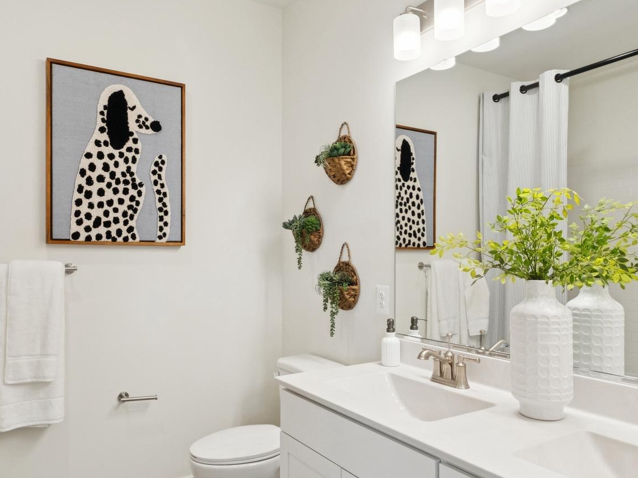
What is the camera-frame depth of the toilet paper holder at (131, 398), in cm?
234.9
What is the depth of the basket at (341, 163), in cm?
224.5
